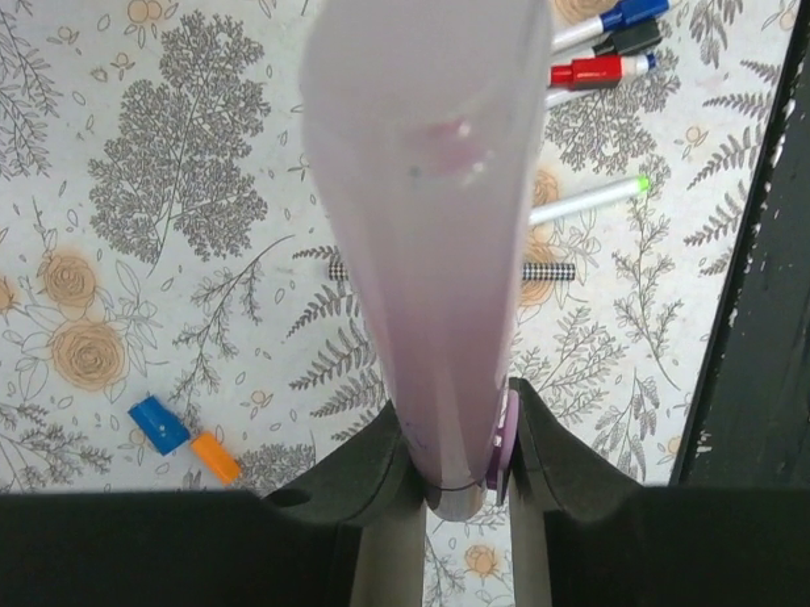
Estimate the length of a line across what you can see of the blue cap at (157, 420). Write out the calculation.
True size ≈ 3.1 cm
Opposite edges: (141, 400), (177, 446)
Apparent size = √((177 - 141)² + (446 - 400)²) = 58 px
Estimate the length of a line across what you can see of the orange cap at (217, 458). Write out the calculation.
True size ≈ 3.0 cm
Opposite edges: (197, 436), (234, 477)
Apparent size = √((234 - 197)² + (477 - 436)²) = 55 px
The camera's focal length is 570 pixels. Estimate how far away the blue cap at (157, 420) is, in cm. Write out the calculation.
Distance from the camera = focal length · true size / apparent size = 570 · 3.1 / 58 = 30.5 cm
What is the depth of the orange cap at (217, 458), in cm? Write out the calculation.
Distance from the camera = focal length · true size / apparent size = 570 · 3.0 / 55 = 31.1 cm
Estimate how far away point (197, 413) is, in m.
0.31
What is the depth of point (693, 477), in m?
0.33
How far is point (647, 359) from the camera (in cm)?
31.8
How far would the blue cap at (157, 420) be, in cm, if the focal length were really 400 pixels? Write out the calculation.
Distance from the camera = focal length · true size / apparent size = 400 · 3.1 / 58 = 21.4 cm
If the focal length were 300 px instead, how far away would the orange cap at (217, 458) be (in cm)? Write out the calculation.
Distance from the camera = focal length · true size / apparent size = 300 · 3.0 / 55 = 16.4 cm
